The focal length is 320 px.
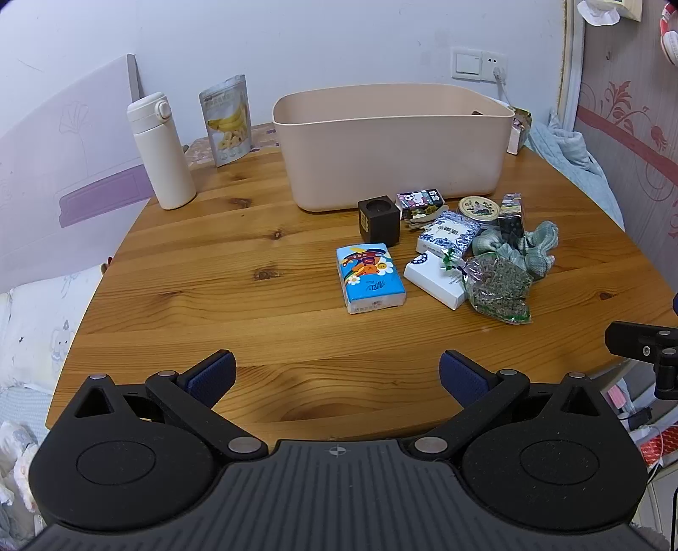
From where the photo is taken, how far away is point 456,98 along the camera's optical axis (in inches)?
17.68

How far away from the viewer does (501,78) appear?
0.713m

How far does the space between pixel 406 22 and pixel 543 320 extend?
759mm

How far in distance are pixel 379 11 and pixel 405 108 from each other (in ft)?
1.182

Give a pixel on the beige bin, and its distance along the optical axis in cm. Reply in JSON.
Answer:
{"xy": [394, 144], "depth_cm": 32.2}

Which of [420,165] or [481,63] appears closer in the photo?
[420,165]

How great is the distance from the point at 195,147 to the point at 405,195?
1.788ft

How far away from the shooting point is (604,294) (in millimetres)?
250

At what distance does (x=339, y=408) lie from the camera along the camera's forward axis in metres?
0.207

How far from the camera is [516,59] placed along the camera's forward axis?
0.671 metres

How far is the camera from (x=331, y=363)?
0.235 metres

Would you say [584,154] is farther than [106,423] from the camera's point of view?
Yes

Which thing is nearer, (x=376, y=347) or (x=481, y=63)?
(x=376, y=347)

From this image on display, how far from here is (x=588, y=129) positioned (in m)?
0.631

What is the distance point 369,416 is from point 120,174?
754 millimetres

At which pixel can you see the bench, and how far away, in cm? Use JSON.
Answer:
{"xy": [212, 263], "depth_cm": 33.2}

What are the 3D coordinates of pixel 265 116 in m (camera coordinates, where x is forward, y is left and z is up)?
(0.701, 0.181, 0.400)

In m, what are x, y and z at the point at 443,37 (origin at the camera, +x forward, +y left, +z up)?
(0.621, -0.279, 0.633)

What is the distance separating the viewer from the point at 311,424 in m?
0.200
